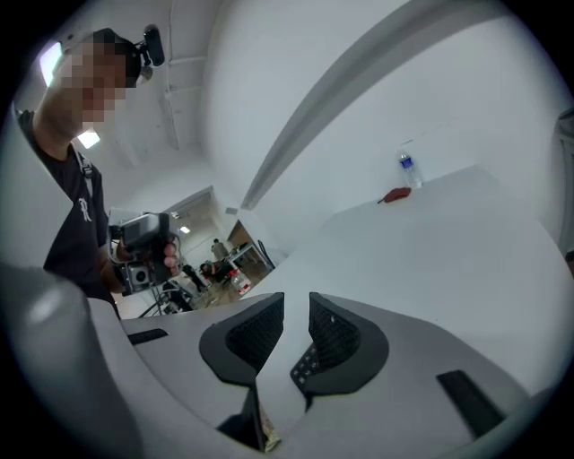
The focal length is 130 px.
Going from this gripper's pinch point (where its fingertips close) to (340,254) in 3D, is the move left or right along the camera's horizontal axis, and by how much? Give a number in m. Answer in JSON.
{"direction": "right", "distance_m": 0.203}

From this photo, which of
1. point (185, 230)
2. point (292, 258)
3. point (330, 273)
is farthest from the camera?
point (185, 230)

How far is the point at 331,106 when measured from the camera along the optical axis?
0.608 m

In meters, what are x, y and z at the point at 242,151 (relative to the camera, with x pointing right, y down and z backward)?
(-0.468, -0.737, -1.205)

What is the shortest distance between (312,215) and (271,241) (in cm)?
109.0

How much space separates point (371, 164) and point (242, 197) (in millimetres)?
1508

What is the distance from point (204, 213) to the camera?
398.6 centimetres

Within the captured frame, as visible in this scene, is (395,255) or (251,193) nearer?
(395,255)

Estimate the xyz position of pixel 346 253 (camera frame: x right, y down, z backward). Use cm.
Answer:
(21.3, 10.1, -48.1)

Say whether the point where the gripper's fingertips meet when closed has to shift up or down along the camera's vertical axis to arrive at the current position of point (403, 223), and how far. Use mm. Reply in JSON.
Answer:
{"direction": "up", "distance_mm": 62}

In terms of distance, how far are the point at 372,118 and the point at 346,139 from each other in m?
0.192

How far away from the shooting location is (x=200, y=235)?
12.500 feet

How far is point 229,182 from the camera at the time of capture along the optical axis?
5.802ft

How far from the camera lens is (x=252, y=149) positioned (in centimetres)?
108.7

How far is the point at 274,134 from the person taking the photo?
84.1cm

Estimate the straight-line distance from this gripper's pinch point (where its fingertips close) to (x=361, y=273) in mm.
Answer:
321

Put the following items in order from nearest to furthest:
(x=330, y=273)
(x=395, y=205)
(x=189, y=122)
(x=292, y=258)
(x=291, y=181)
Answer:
(x=330, y=273) < (x=395, y=205) < (x=292, y=258) < (x=291, y=181) < (x=189, y=122)

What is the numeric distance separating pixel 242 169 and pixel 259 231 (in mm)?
1040

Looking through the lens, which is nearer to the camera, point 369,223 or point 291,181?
point 369,223

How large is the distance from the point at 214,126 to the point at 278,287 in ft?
6.216

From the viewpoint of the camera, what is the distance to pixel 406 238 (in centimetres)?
33.4

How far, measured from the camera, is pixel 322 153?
83.8 centimetres

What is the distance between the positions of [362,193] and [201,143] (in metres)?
2.566

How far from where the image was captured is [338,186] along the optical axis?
887 millimetres

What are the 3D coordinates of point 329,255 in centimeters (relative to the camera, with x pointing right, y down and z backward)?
(16.4, 12.3, -53.9)

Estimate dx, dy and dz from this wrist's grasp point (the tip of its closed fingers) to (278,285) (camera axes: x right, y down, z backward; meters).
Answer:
(-0.042, 0.203, -0.448)
